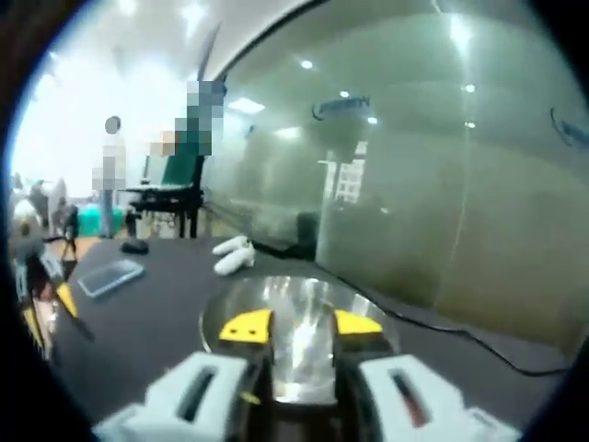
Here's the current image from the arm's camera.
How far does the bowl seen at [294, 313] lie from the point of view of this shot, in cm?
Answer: About 23.6 centimetres
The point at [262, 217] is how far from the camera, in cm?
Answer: About 87.1 centimetres
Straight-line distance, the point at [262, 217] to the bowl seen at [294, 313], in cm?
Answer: About 67.4 centimetres
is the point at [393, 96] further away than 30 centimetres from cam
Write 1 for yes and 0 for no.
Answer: 1
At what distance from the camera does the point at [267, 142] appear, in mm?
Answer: About 847 millimetres
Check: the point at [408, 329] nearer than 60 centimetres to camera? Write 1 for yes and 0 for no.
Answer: 1
